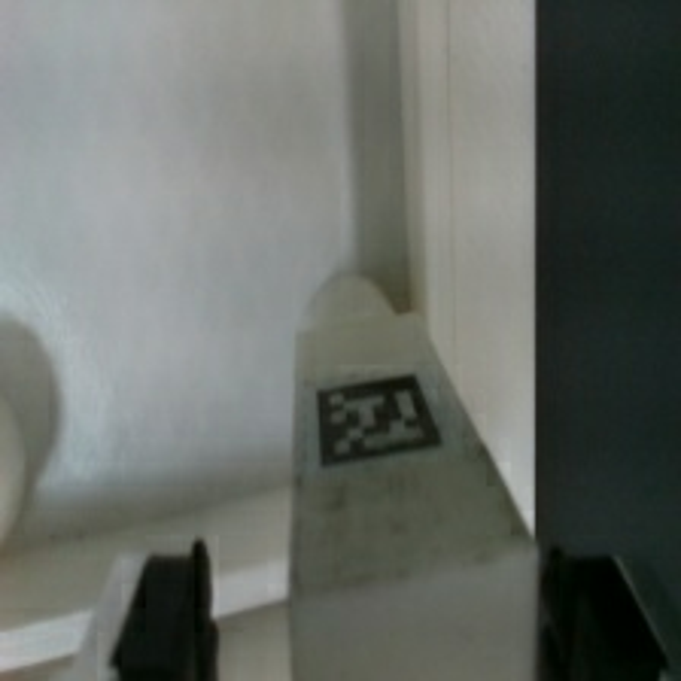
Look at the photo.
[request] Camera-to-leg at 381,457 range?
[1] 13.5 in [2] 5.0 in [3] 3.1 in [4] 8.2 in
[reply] [3]
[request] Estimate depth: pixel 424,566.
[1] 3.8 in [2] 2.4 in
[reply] [2]
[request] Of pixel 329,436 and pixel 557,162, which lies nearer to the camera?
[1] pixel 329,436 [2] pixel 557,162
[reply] [1]
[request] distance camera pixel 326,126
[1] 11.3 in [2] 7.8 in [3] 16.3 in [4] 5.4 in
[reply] [4]
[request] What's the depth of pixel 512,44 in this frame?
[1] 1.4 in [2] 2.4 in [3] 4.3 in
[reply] [3]
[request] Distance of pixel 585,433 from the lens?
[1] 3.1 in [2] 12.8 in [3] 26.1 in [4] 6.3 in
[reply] [4]
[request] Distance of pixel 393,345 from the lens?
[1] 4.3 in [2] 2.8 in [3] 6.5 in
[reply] [1]
